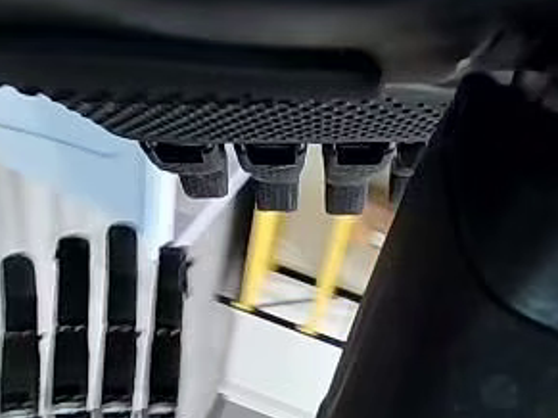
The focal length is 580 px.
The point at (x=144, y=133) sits 100 mm from the camera.
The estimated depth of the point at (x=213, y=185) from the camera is 154 mm.
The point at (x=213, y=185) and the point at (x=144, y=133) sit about 55 mm from each other.
